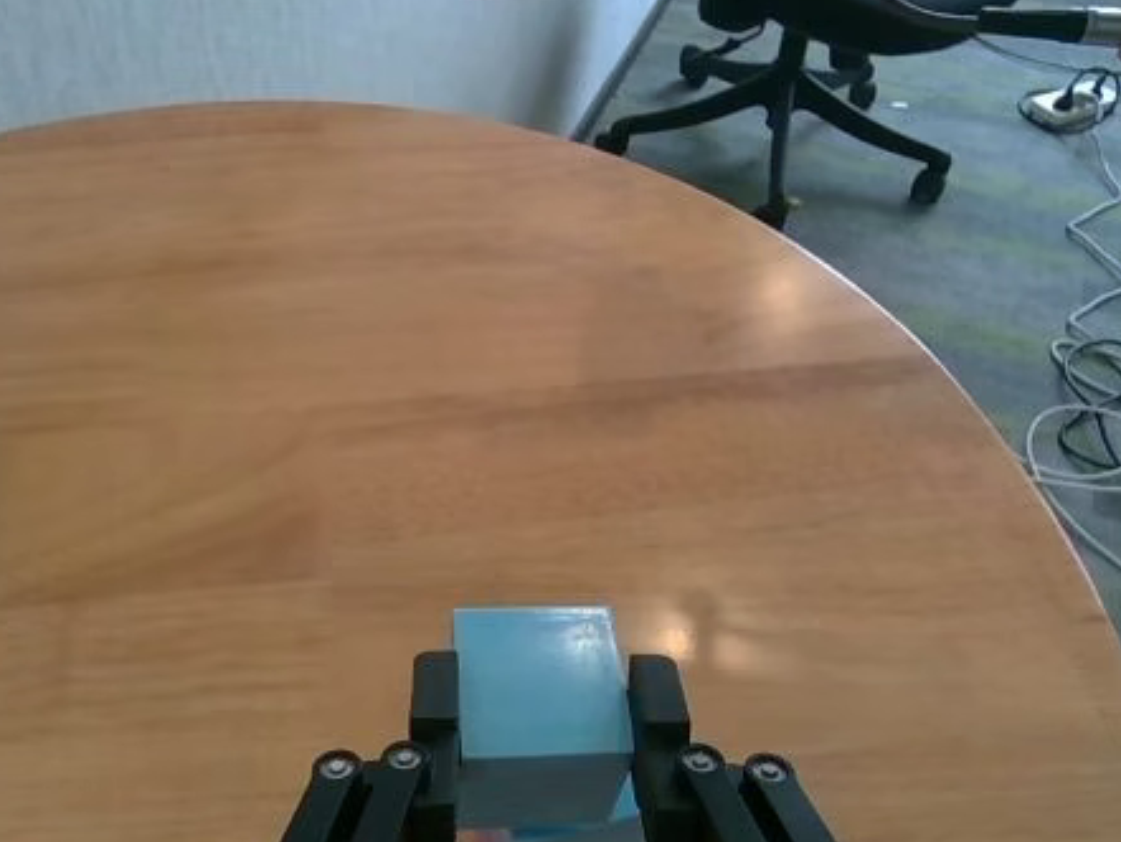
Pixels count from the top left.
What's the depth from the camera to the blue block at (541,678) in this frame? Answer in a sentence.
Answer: I'd say 17.8 centimeters.
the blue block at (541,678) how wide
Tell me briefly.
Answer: 2.8 centimeters wide.
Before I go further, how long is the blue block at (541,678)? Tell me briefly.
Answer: 4.0 centimeters end to end.
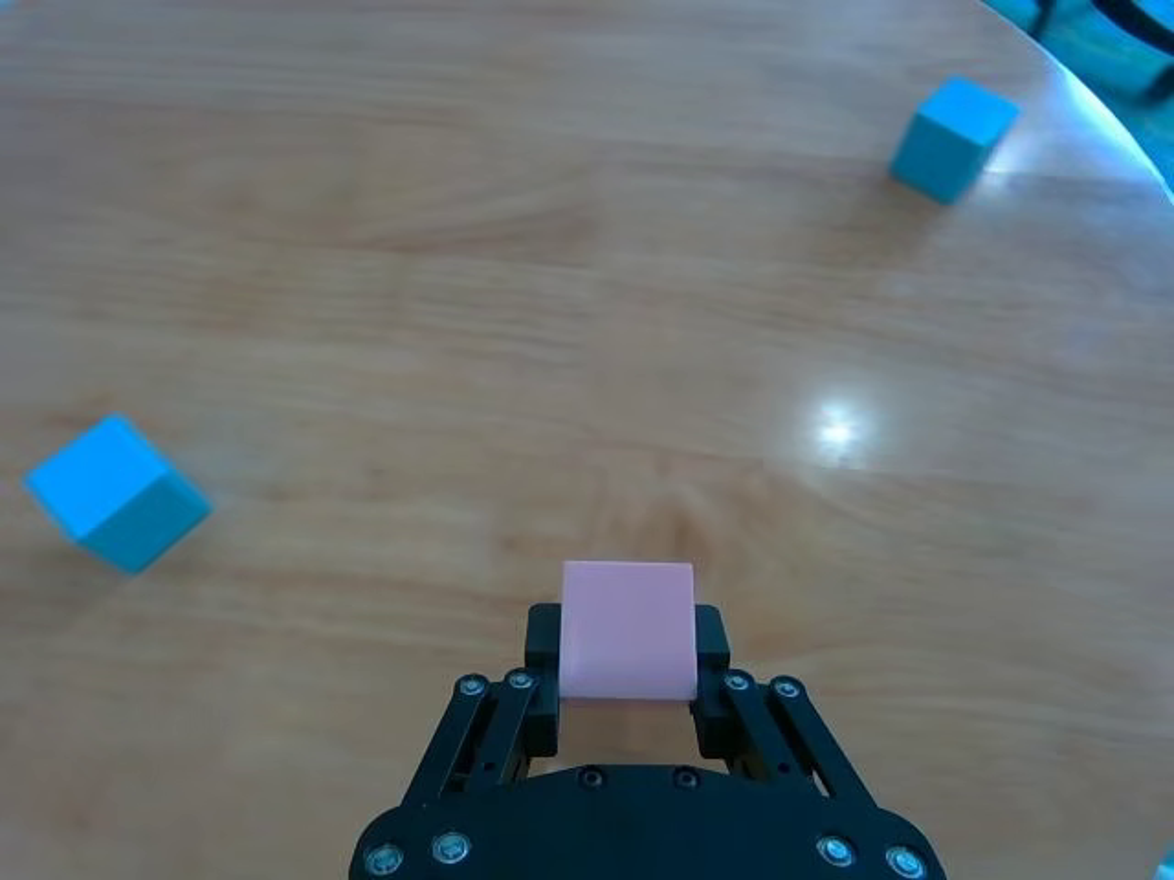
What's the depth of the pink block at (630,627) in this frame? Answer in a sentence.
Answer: I'd say 15.8 centimeters.
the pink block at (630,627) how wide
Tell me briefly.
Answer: 2.9 centimeters wide.
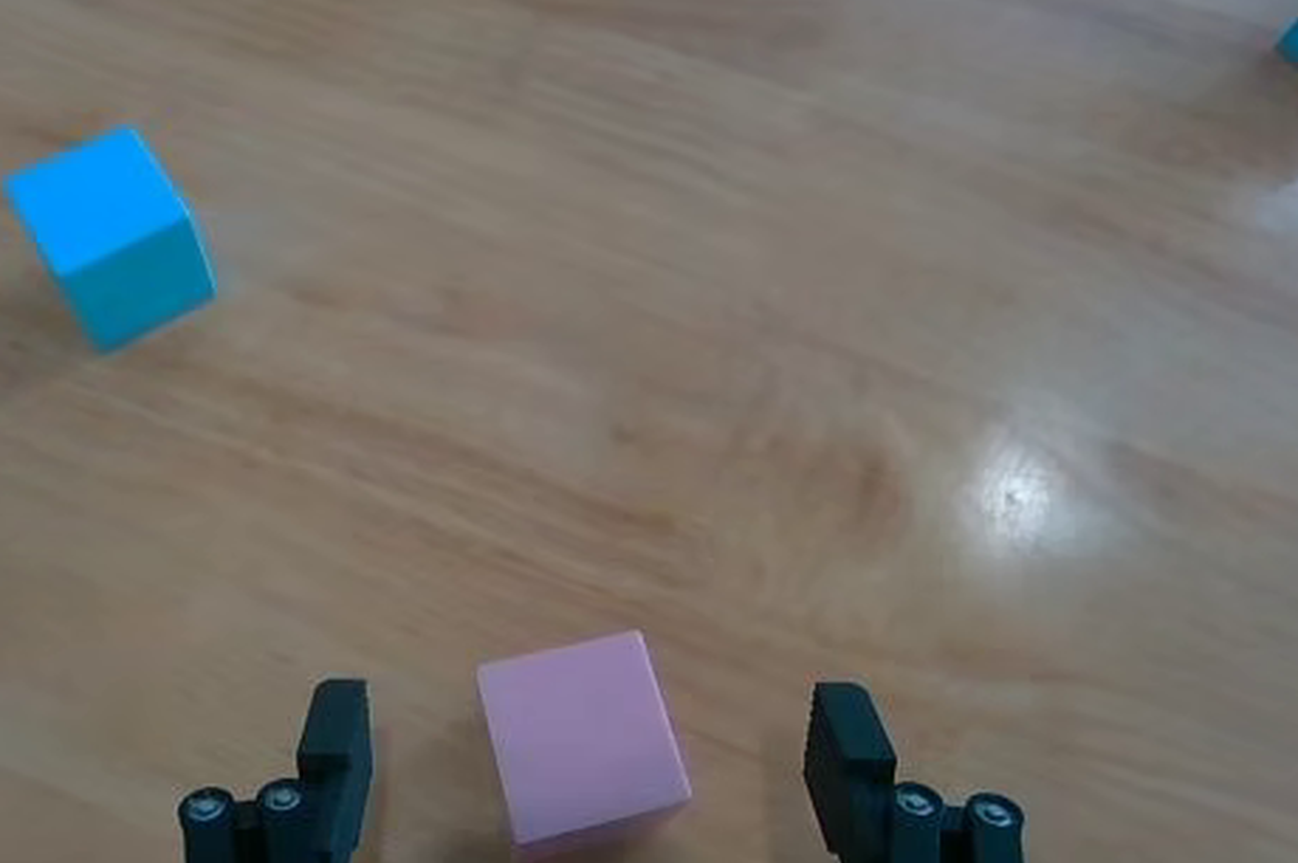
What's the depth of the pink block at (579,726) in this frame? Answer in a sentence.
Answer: I'd say 18.6 centimeters.
